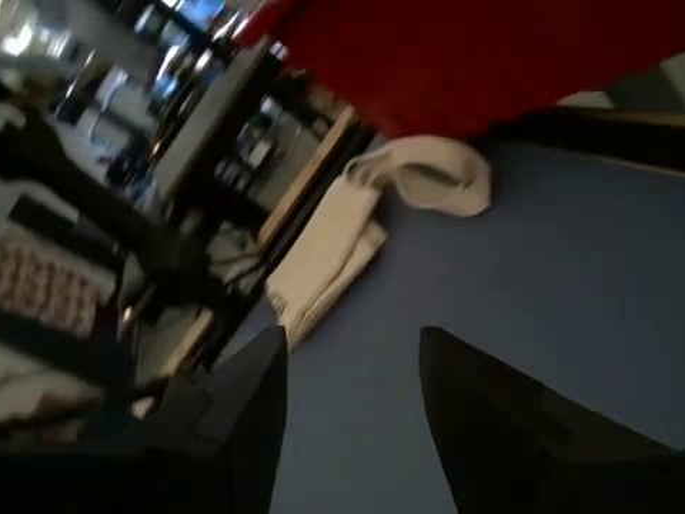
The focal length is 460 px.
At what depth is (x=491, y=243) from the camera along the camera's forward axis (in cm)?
40.0

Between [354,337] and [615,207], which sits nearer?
[615,207]

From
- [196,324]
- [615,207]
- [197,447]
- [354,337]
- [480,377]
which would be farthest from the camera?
[196,324]

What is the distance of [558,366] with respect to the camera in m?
0.300

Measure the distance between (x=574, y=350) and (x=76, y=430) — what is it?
62.5 cm

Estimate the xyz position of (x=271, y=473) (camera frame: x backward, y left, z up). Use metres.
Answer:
(-0.082, 0.013, -0.039)

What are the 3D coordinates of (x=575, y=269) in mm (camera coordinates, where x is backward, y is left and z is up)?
(-327, -158, -8)

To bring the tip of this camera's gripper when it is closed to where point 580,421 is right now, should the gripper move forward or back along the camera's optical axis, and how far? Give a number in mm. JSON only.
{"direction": "back", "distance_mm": 46}

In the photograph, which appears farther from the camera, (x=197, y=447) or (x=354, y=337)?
(x=354, y=337)

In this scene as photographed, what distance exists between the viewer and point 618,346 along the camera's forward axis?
27.9cm

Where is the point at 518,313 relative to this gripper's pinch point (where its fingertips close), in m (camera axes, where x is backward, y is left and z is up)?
(-0.233, -0.124, -0.022)

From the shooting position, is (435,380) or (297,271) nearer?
(435,380)

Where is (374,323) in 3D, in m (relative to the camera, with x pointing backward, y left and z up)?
(-0.460, -0.031, -0.066)

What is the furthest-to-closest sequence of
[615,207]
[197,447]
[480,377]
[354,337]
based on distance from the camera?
[354,337], [615,207], [480,377], [197,447]

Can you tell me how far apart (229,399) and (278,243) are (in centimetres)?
67.4

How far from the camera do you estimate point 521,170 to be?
41.8cm

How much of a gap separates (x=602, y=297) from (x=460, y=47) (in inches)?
7.96

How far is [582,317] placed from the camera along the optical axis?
0.305m

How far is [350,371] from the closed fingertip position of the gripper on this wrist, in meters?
0.352

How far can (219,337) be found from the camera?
2.277 feet

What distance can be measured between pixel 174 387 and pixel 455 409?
64.0cm

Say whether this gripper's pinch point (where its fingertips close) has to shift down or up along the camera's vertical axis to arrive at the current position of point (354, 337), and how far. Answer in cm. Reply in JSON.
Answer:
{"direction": "down", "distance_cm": 6.3}

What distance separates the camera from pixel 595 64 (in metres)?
0.341

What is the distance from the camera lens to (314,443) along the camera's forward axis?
43.4 centimetres

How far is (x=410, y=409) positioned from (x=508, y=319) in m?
0.104

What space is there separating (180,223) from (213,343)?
407mm

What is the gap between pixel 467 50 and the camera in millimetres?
351
